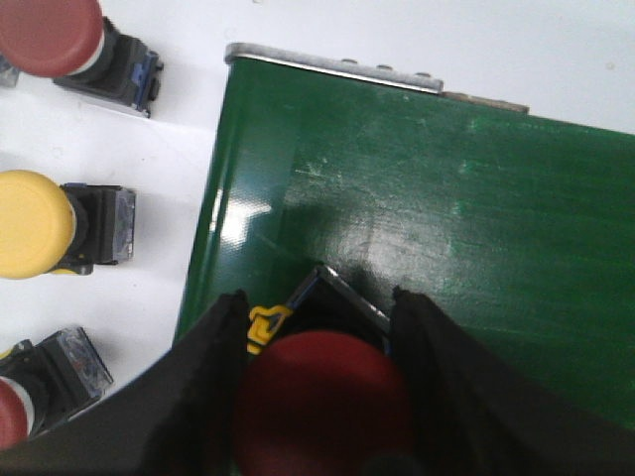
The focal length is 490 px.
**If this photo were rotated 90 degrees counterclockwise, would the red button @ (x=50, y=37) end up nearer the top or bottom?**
Bottom.

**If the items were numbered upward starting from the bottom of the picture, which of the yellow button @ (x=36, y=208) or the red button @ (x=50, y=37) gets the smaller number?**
The yellow button.

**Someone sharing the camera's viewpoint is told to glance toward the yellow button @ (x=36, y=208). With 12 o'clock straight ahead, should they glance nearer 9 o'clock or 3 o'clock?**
9 o'clock.

